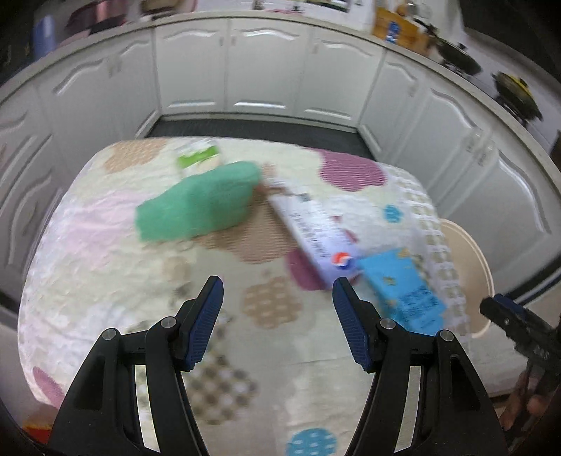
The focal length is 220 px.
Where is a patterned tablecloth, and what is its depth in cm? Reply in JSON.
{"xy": [105, 266], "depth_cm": 16.8}
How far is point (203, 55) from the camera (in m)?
0.889
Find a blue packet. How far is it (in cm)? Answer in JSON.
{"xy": [403, 287], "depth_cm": 17.5}
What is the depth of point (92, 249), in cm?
17.4
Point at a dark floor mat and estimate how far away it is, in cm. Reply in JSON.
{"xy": [252, 126], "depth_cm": 126.4}
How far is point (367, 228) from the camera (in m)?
0.239
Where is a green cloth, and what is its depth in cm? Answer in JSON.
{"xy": [199, 203], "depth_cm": 17.7}
